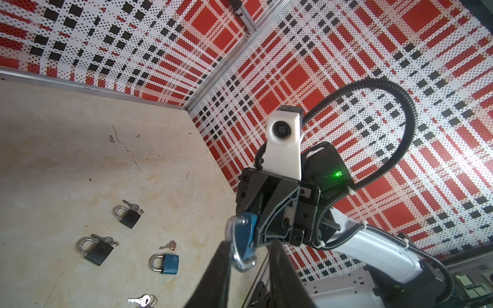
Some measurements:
[request] Drawing a vertical line through the blue padlock at pixel [170, 259], how many of the black padlock at pixel [96, 256] and the blue padlock at pixel [170, 259] lie strictly to its left in the picture: none or one?
A) one
B) none
[reply] A
[request] Would moving the black padlock at pixel [96, 256] leftward in the camera view bring it horizontally closer to the blue padlock at pixel [170, 259]?
A) yes
B) no
[reply] B
